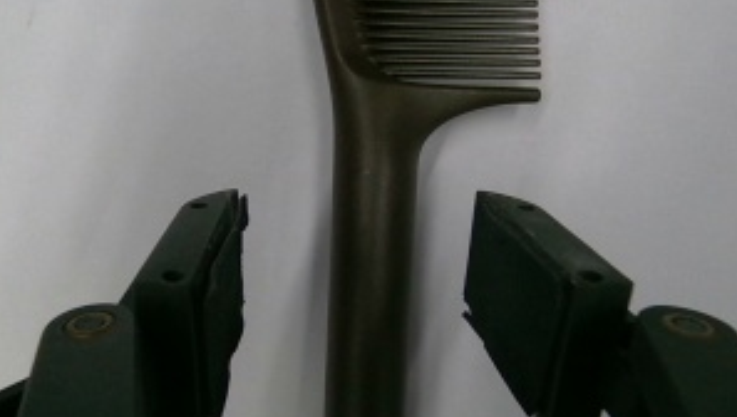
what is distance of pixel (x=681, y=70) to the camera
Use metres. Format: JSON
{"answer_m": 0.130}

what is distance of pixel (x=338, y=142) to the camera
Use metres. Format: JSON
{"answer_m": 0.119}

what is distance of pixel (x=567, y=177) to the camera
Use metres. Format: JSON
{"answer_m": 0.132}

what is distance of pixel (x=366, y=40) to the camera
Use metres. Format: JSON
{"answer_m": 0.120}

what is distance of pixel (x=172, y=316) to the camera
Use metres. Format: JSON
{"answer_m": 0.071}

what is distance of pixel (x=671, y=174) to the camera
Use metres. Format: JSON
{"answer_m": 0.132}

